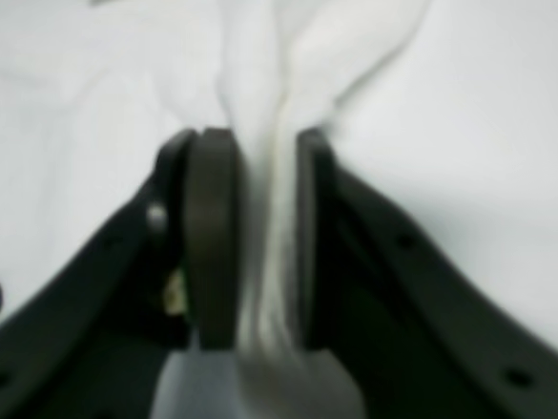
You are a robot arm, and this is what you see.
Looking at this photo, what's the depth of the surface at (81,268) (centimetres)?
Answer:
8.0 centimetres
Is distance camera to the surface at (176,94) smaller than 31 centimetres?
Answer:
yes
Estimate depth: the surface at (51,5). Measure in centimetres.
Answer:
13.5 centimetres
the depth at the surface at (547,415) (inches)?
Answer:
2.1 inches
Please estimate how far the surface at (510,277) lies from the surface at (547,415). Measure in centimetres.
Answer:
6.8 centimetres
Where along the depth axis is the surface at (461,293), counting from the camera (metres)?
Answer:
0.073 metres
